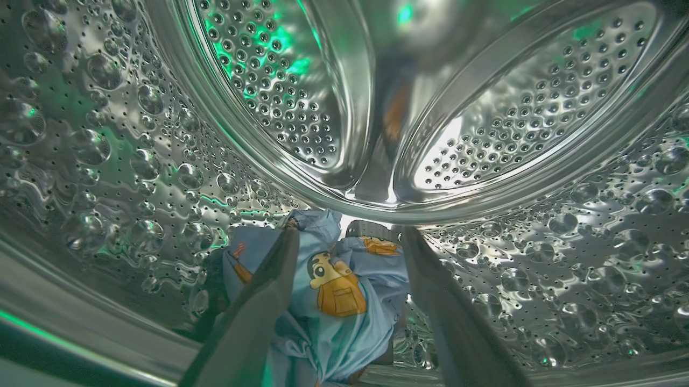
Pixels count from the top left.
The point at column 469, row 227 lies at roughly 10 inches from the camera.
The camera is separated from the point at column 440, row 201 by 11 inches.
